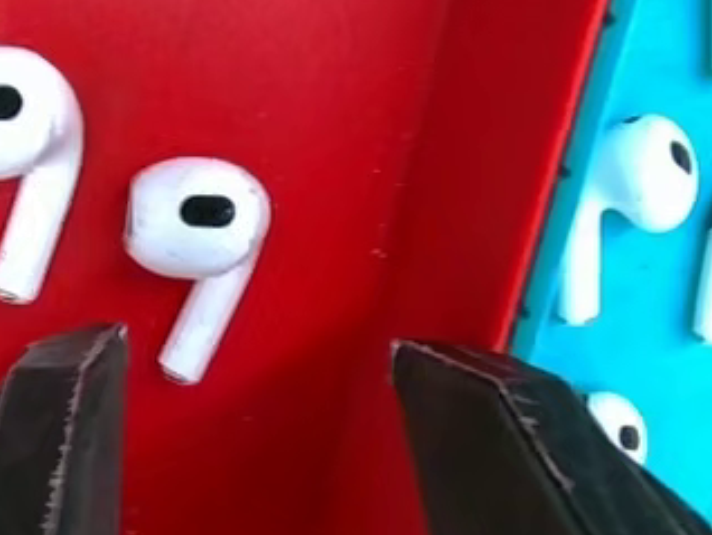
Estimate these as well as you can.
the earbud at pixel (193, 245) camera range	108 mm
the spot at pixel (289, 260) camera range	121 mm
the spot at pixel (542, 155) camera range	96 mm
